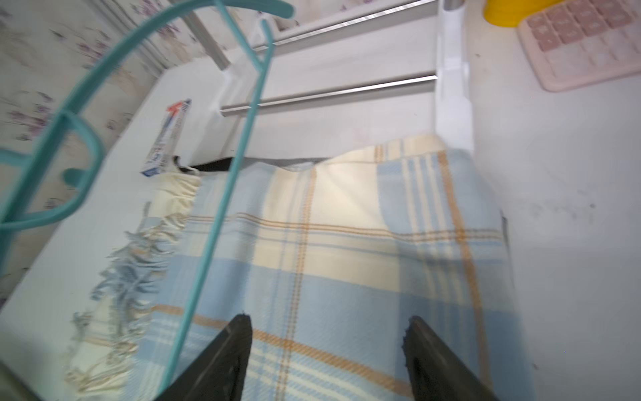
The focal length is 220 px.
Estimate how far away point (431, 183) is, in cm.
18.1
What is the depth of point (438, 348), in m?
0.071
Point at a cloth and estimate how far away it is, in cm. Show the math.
Location: (359, 241)
Edge pixels: (210, 268), (510, 268)
Size in pixels = 510 - 210 = 300 px
Real size ≈ 26.7 cm
Distance = focal length × real size / size in pixels = 220 × 26.7 / 300 = 19.6 cm
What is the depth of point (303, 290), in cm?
20.3
